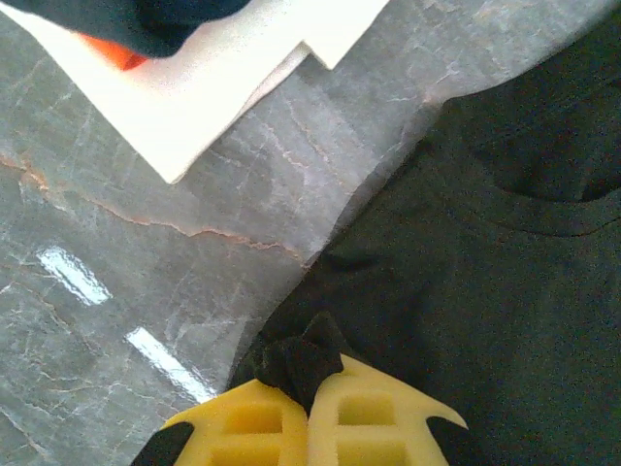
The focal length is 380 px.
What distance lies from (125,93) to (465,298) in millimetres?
149

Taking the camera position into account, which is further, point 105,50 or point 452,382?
point 452,382

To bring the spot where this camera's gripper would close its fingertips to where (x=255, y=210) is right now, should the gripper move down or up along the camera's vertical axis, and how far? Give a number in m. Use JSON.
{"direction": "up", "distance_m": 0.044}

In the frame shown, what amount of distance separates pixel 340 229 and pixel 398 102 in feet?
0.181

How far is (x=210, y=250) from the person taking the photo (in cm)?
14.5

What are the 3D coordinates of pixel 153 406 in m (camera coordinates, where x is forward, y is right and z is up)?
(0.149, -0.060, -0.068)

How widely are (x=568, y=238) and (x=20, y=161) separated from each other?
21.8cm

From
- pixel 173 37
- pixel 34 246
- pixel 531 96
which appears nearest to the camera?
pixel 173 37

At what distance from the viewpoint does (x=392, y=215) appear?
0.497 feet

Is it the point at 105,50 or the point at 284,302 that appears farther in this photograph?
the point at 284,302

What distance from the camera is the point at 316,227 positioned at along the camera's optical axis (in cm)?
15.1

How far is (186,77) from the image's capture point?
0.115 meters

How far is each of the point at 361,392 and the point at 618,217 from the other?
169mm

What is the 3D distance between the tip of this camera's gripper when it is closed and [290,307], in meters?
0.057

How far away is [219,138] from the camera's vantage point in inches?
5.49

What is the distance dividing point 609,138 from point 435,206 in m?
0.086

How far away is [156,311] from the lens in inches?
5.67

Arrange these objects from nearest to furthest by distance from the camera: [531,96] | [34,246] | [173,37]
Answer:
[173,37], [34,246], [531,96]

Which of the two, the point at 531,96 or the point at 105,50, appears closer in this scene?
the point at 105,50

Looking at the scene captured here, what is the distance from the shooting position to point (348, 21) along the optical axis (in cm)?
12.6

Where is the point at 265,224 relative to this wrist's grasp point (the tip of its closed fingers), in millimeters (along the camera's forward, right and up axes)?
(54, -17, 38)

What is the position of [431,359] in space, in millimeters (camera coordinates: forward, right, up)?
(165, 55, -55)

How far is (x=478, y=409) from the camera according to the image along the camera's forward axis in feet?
0.574

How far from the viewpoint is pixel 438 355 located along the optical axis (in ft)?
0.542

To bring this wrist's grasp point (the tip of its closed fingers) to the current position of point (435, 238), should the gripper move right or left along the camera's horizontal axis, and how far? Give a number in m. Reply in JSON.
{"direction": "right", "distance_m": 0.052}

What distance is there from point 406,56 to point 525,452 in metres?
0.192

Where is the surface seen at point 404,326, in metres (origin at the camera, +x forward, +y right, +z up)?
(0.161, 0.041, -0.039)
